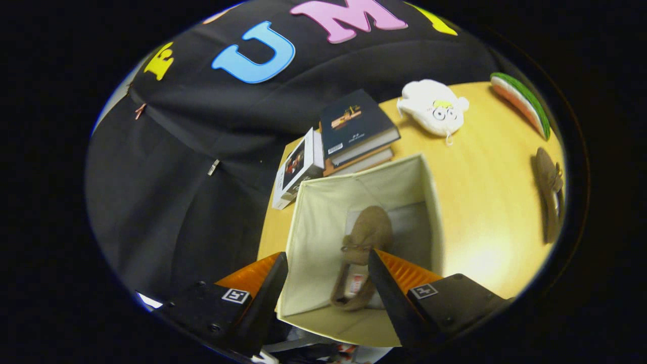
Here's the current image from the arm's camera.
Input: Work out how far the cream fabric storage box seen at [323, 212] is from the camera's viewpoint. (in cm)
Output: 30.6 cm
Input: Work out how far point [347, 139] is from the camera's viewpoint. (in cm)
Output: 34.5 cm
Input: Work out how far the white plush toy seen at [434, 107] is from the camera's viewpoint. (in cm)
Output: 27.5 cm
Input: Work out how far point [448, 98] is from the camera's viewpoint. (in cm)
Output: 25.7 cm
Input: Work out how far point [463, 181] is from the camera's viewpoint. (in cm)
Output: 26.3 cm
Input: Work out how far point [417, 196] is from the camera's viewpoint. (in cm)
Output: 28.0 cm
